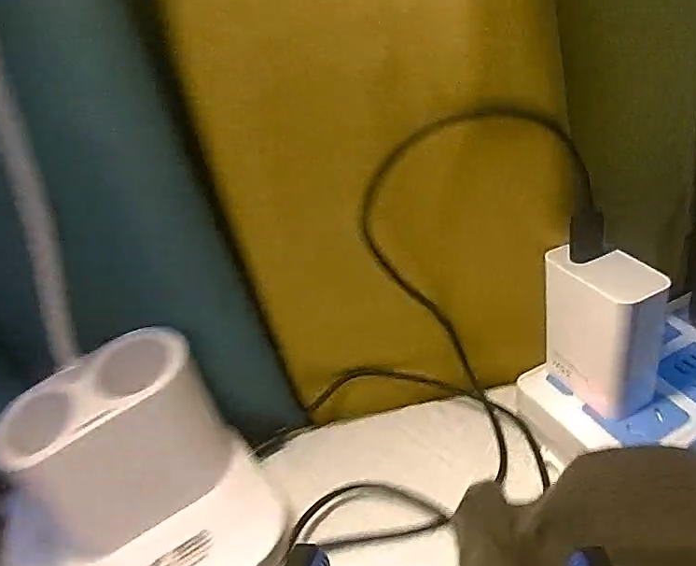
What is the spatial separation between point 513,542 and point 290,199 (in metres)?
0.14

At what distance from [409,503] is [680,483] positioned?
0.10 meters

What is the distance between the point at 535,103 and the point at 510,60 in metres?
0.02

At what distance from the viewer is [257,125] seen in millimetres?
184

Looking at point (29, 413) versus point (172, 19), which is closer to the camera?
point (172, 19)

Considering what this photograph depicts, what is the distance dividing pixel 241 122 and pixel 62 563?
18.9 cm

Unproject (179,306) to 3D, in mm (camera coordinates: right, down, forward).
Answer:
(-65, 7, 215)

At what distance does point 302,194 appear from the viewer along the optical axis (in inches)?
7.81

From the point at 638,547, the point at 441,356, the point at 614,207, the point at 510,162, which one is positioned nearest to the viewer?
the point at 638,547

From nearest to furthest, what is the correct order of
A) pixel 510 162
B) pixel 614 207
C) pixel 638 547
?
pixel 638 547 → pixel 510 162 → pixel 614 207

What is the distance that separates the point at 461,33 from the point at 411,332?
125mm

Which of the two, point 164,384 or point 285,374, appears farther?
point 285,374

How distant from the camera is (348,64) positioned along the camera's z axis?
16.7cm

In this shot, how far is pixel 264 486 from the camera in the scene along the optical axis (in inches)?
8.75

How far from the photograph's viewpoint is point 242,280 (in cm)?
22.5

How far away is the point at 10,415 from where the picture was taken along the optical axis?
200mm

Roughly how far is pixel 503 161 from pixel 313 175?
63 mm

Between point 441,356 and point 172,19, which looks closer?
point 172,19

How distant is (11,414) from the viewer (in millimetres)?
201

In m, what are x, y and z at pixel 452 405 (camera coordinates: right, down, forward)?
(0.048, 0.056, 0.255)

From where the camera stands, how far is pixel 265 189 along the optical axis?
0.649ft

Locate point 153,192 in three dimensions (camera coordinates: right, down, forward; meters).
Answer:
(-0.066, -0.033, 0.187)

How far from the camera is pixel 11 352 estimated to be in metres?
0.21
